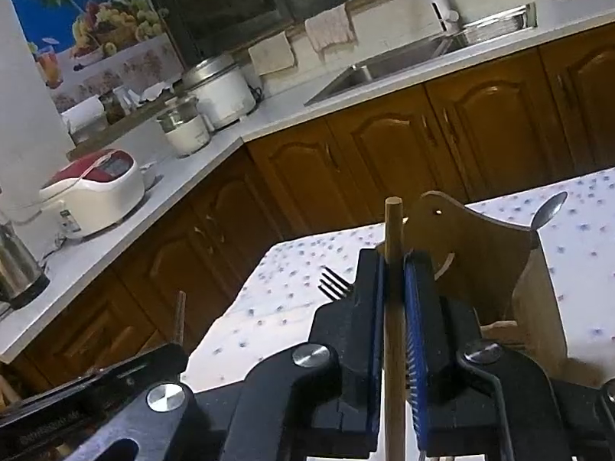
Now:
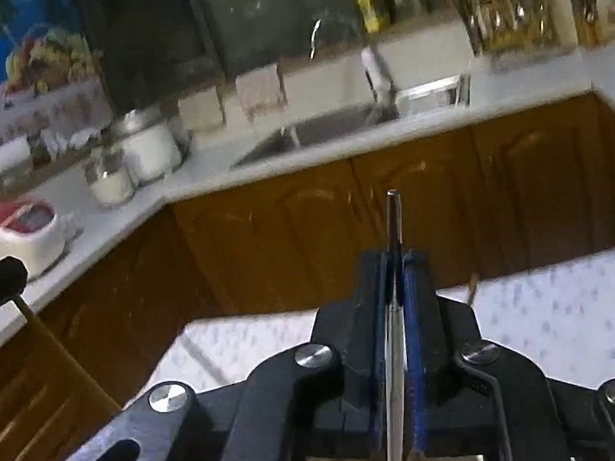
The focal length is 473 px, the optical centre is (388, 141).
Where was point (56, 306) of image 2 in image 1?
[138, 248]
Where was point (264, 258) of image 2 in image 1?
[342, 190]
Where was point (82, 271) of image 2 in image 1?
[163, 213]
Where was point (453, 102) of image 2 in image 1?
[520, 27]
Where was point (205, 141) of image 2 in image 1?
[278, 84]
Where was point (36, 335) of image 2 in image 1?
[117, 277]
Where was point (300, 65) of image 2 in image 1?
[368, 2]
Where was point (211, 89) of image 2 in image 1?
[280, 34]
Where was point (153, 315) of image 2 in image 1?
[234, 253]
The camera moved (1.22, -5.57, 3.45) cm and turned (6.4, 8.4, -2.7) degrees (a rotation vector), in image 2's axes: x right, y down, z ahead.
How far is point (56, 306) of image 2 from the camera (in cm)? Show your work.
Match in image 1: (138, 248)
Lens distortion: too large to triangulate
Estimated depth ≈ 94.8 cm
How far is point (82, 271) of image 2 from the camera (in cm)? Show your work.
Match in image 1: (163, 213)
Lens distortion: too large to triangulate
Estimated depth ≈ 105.8 cm
